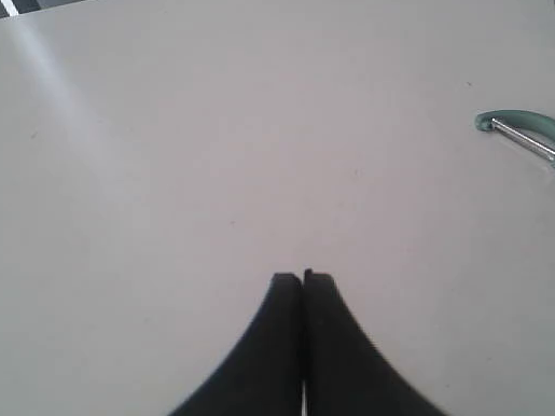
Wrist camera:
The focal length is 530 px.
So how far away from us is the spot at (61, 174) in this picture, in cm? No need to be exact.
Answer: 42 cm.
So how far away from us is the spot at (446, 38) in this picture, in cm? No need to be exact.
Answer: 46 cm.
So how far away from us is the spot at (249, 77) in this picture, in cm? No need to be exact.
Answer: 48 cm.
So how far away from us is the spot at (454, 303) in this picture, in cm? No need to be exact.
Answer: 27 cm.
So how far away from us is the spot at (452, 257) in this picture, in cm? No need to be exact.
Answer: 29 cm.
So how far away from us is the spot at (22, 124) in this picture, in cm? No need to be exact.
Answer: 49 cm.
